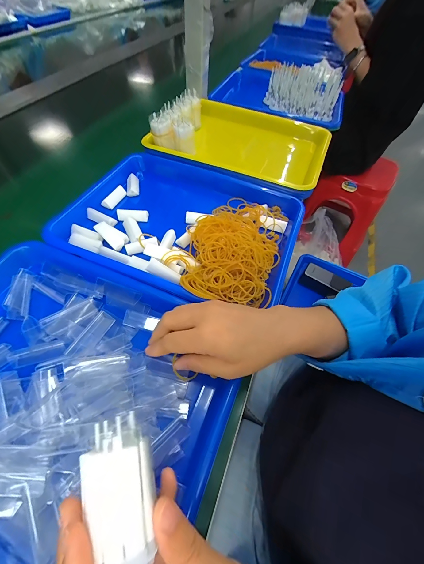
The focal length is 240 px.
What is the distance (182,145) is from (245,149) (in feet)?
0.822

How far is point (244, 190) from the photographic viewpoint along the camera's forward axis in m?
0.415

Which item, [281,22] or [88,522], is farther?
[281,22]

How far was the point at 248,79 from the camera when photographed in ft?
2.415

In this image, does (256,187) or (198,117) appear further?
(198,117)

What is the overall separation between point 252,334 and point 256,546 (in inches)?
11.16

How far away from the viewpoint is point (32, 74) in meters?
1.468

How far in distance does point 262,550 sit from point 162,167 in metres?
0.579

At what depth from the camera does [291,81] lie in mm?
639

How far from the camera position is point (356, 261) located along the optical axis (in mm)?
1579

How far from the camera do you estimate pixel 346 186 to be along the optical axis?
1.075 m

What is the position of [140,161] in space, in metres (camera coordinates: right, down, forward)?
(-0.132, -0.222, 0.436)

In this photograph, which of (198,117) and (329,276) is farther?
(329,276)

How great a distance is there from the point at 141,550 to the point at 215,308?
0.157m

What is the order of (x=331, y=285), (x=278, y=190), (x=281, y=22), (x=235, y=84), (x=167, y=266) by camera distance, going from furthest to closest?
(x=281, y=22) → (x=235, y=84) → (x=331, y=285) → (x=278, y=190) → (x=167, y=266)

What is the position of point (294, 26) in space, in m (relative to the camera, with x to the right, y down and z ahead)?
(0.467, -1.455, 1.347)

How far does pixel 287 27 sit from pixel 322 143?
4.419 feet

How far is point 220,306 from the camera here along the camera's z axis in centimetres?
22.8

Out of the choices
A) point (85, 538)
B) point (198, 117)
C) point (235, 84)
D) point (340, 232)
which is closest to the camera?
point (85, 538)

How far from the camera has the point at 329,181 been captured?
1.071 meters

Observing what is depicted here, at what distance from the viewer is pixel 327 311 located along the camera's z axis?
267 millimetres

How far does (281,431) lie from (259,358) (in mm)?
179

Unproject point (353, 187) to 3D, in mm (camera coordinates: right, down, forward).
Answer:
(640, -426, 1071)
